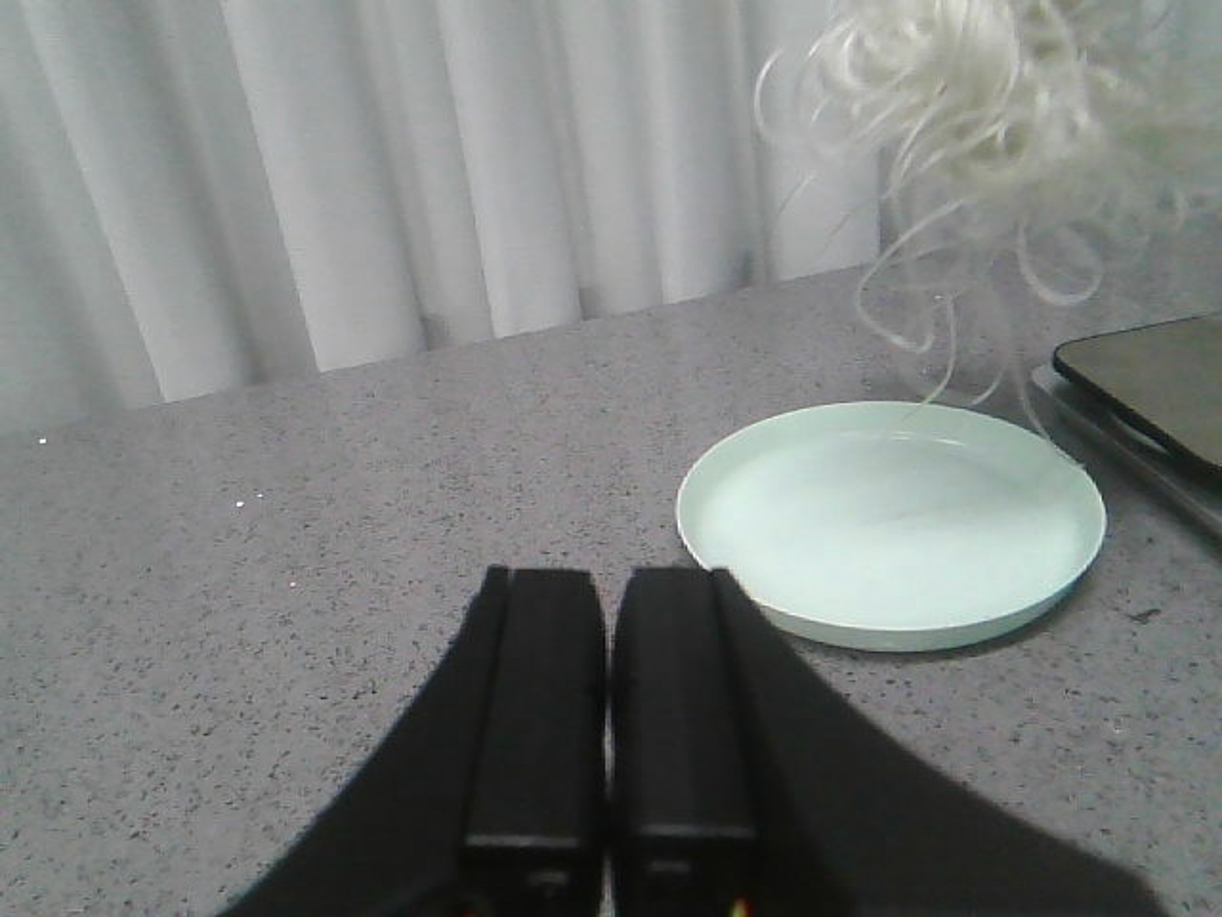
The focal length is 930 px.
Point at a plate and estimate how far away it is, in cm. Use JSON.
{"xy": [902, 526], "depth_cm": 43.2}
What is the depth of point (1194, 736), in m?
0.313
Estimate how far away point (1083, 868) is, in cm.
6.3
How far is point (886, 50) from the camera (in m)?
0.344
